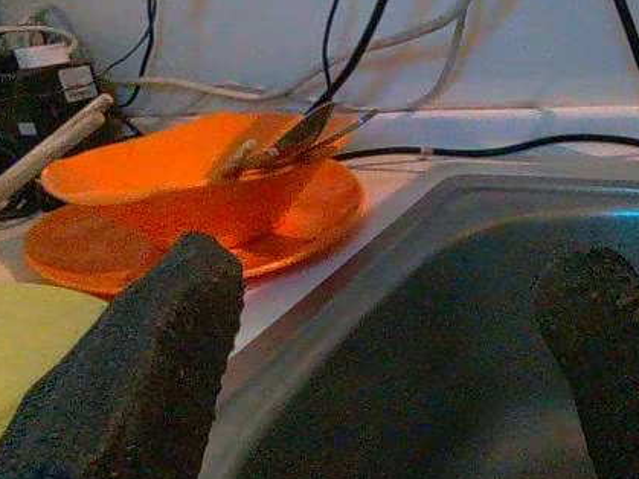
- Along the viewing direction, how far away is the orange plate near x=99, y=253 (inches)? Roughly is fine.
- Around 16 inches.
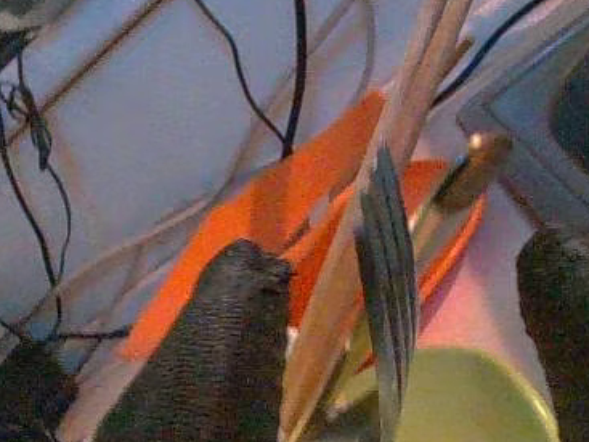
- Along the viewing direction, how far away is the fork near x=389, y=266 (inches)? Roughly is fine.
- Around 4 inches.
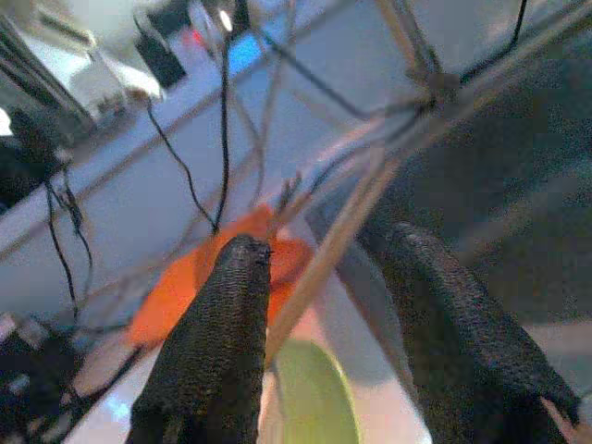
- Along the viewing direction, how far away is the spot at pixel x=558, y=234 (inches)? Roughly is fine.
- Around 18 inches.
